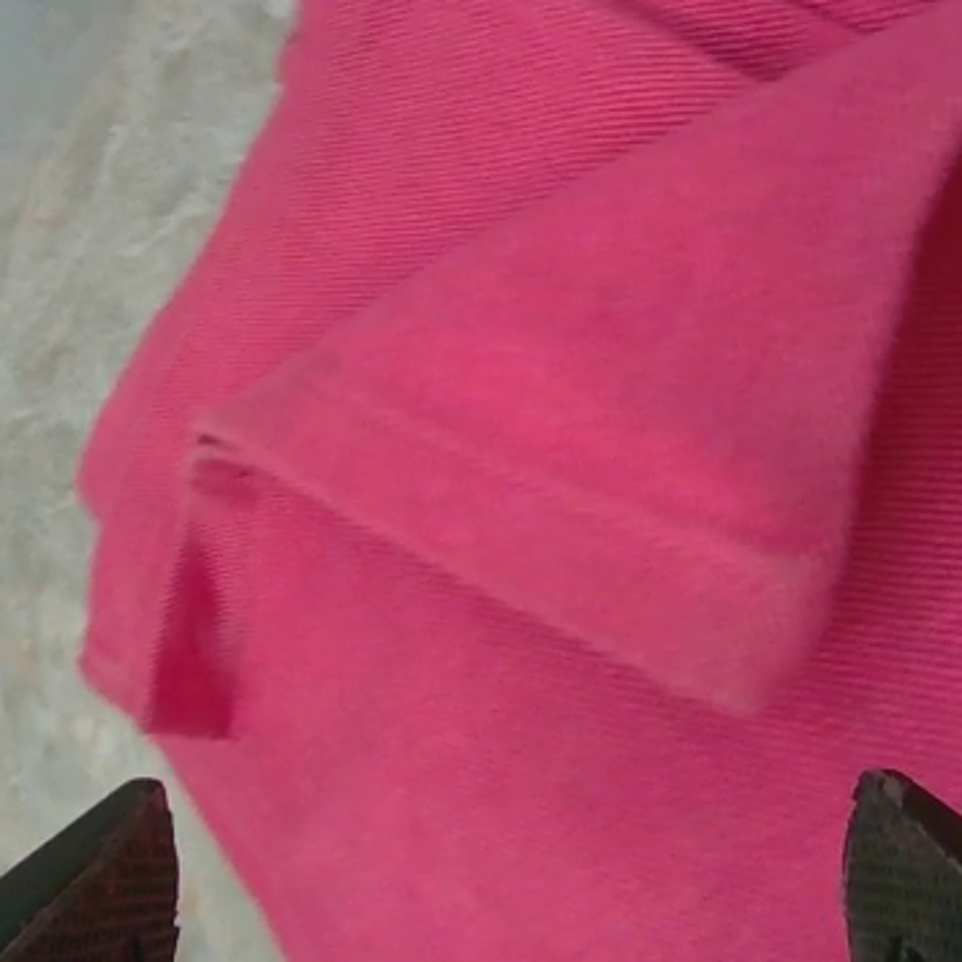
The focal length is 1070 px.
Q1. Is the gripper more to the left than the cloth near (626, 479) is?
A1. Yep

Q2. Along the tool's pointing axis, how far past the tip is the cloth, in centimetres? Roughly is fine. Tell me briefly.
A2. The cloth: 5 cm.

